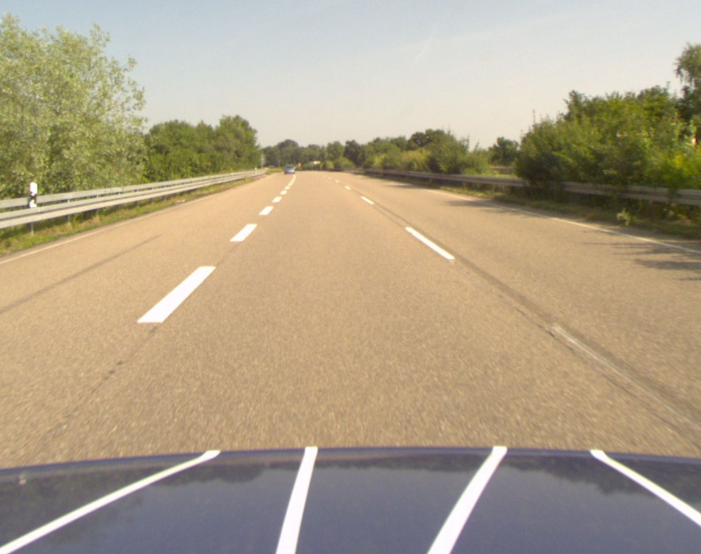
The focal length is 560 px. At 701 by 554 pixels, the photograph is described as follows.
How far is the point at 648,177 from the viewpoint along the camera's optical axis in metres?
12.3

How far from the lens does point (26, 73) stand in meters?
16.1

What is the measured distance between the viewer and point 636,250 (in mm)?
9770

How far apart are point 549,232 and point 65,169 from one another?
14.6m

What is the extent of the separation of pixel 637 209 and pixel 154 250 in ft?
35.9

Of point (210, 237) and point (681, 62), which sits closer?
point (210, 237)

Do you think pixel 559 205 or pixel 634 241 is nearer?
pixel 634 241

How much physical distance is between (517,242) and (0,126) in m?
16.0

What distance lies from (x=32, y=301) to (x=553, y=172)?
1416 centimetres

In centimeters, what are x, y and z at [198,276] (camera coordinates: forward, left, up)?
(852, 235, 3)

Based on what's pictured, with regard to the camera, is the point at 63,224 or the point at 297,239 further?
the point at 63,224

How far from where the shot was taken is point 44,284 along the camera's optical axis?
816cm

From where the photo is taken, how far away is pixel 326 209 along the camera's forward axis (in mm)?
19224

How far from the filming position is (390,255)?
9.91 meters

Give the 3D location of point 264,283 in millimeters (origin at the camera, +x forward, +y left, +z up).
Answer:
(7939, 1249, -73)

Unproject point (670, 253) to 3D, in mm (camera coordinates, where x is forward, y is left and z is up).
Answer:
(9515, -5141, 451)

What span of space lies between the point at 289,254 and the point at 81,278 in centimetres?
354

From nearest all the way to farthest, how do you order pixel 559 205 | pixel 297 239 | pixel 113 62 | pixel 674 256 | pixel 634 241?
pixel 674 256 < pixel 634 241 < pixel 297 239 < pixel 559 205 < pixel 113 62

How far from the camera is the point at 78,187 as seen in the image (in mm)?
17172

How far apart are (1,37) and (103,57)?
3.51 metres

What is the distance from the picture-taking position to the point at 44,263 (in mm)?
9931

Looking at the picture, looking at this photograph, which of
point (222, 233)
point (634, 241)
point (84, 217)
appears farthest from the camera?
point (84, 217)

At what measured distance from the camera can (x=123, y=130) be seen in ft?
63.8
